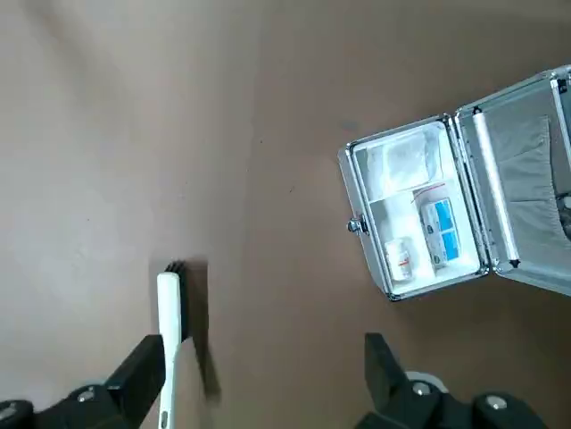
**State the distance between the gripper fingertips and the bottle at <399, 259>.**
15.9 inches

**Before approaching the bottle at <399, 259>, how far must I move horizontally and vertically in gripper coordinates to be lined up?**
6.9 inches to the right and 2.1 inches down

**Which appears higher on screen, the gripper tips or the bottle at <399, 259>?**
the bottle at <399, 259>

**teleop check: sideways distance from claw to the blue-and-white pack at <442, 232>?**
9.7 inches to the right

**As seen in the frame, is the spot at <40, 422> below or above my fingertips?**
below

